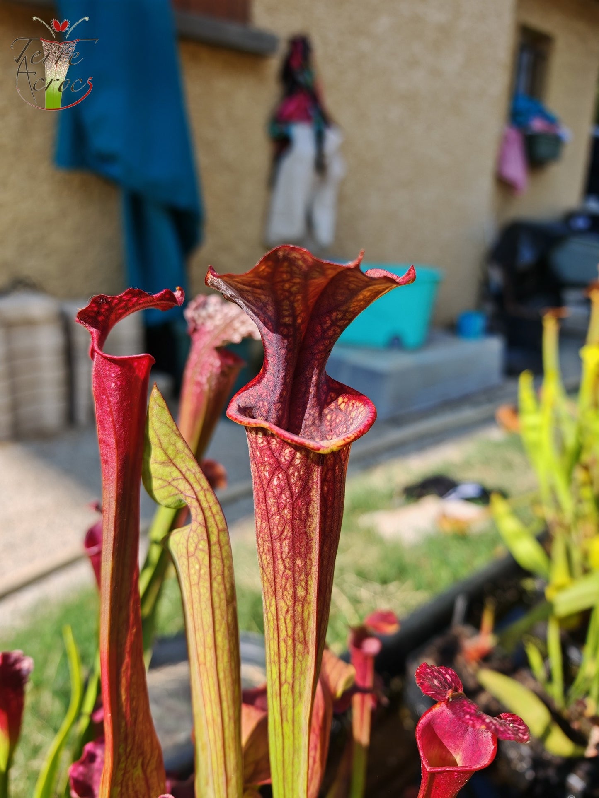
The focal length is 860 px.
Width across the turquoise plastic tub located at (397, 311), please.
Side to side, the width of the turquoise plastic tub located at (397, 311) is about 0.46 m.
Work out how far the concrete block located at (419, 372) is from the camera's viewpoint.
The depth of the concrete block located at (419, 372) is 3.31 m.
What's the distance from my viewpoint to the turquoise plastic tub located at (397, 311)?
The picture puts the turquoise plastic tub located at (397, 311) at a depth of 3.39 m.
